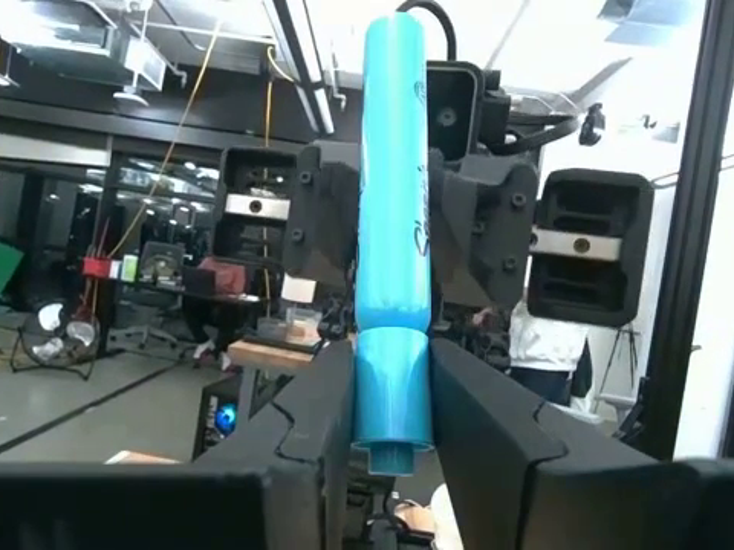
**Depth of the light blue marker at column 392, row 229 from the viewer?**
Maybe 11 cm.

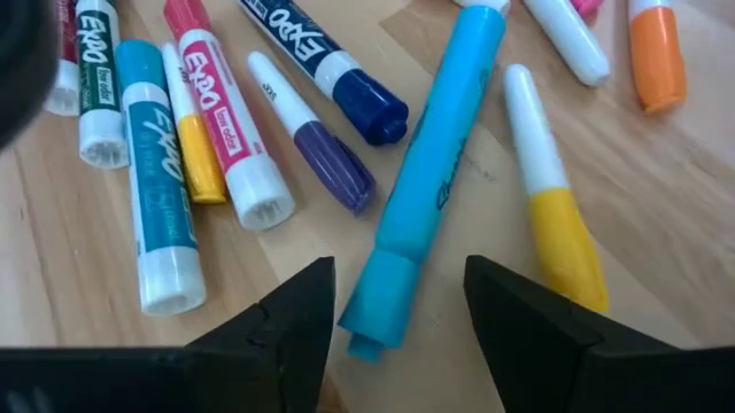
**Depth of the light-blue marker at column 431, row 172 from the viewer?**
Maybe 11 cm.

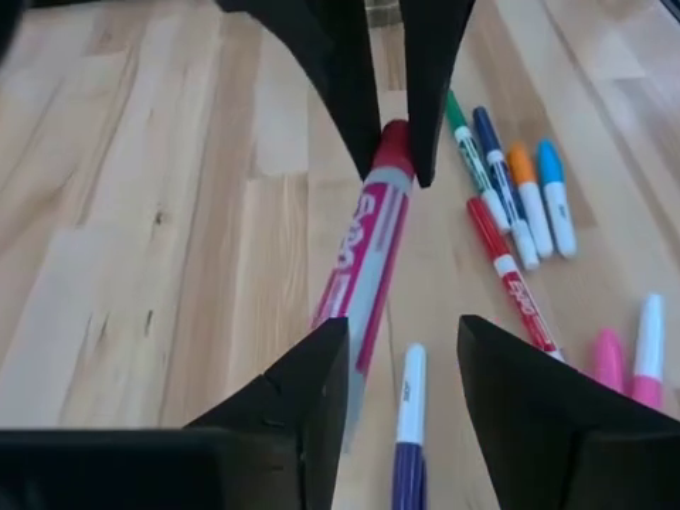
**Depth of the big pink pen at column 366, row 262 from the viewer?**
Maybe 13 cm.

